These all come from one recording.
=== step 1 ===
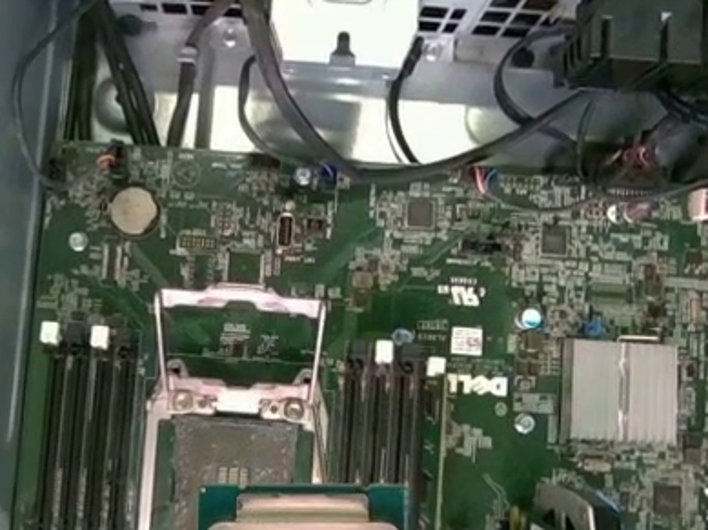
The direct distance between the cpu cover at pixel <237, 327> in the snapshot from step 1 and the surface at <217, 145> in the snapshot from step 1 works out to 8.5 centimetres.
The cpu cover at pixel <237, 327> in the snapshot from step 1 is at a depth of 30.3 centimetres.
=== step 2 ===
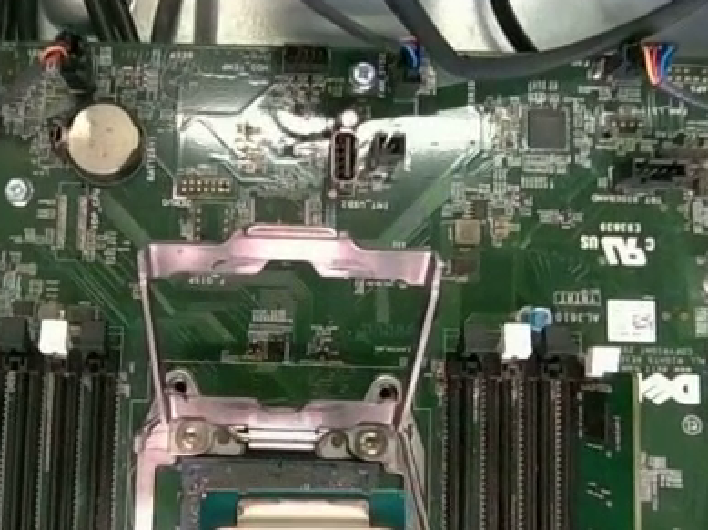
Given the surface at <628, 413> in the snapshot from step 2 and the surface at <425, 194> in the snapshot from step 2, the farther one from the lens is the surface at <425, 194> in the snapshot from step 2.
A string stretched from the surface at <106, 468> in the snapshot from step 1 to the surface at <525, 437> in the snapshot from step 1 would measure 17.6 centimetres.
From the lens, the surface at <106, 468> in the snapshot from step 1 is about 28.8 centimetres away.
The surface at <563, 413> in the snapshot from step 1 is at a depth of 31.2 centimetres.
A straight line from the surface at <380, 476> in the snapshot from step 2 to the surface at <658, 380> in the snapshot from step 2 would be 8.0 centimetres long.
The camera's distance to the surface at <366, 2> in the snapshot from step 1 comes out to 24.0 centimetres.
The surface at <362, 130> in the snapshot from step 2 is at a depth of 20.4 centimetres.
